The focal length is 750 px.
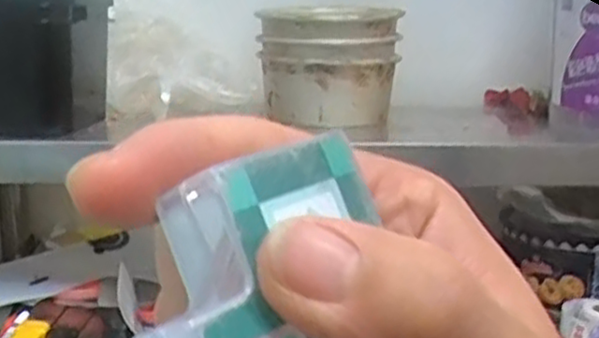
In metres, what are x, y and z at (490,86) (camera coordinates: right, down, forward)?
(0.166, -0.071, 0.652)

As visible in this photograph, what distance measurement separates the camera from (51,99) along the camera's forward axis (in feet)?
2.45

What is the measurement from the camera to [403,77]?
80.7cm

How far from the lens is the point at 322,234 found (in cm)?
12.8

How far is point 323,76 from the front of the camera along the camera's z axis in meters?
0.78

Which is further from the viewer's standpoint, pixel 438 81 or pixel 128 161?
pixel 438 81

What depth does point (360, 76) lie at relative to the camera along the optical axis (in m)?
0.78

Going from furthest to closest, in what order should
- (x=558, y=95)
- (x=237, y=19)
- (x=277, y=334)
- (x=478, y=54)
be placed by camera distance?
(x=237, y=19) > (x=478, y=54) > (x=558, y=95) > (x=277, y=334)

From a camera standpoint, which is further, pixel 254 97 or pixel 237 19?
pixel 237 19

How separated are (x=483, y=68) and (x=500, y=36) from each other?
7.4 cm

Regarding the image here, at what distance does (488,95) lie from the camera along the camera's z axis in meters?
0.67

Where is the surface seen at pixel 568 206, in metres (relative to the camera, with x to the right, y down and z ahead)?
(0.276, 0.038, 0.774)

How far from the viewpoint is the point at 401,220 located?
173 millimetres

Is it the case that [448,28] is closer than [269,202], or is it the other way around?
[269,202]

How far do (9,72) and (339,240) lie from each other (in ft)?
2.23

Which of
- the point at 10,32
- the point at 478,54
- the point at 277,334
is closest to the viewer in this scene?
the point at 277,334

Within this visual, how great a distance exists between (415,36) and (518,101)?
0.448 feet

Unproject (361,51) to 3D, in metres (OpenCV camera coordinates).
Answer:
(0.062, -0.118, 0.751)

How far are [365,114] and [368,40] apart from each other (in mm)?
117

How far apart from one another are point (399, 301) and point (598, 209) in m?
0.70

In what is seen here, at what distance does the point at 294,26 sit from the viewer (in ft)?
2.51

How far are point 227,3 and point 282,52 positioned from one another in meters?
0.25

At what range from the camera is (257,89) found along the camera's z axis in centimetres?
85.7
